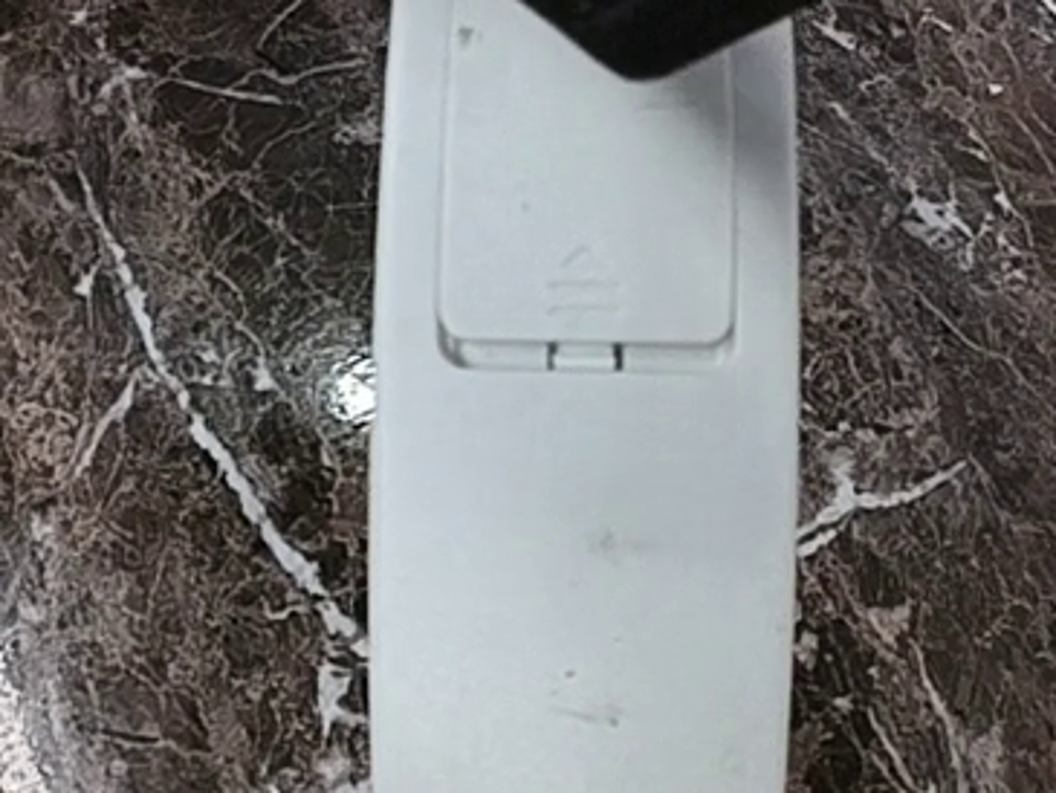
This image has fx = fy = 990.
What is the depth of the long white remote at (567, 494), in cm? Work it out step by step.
Real size: about 3.4 cm
Edge pixels: (371, 491), (793, 498)
Size in pixels = sqrt((793 - 371)^2 + (498 - 491)^2) = 422 px
Distance from the camera = focal length * real size / size in pixels = 990 * 3.4 / 422 = 8.0 cm
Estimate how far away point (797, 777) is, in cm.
26.1
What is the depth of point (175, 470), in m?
0.275
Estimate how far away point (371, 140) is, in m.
0.331
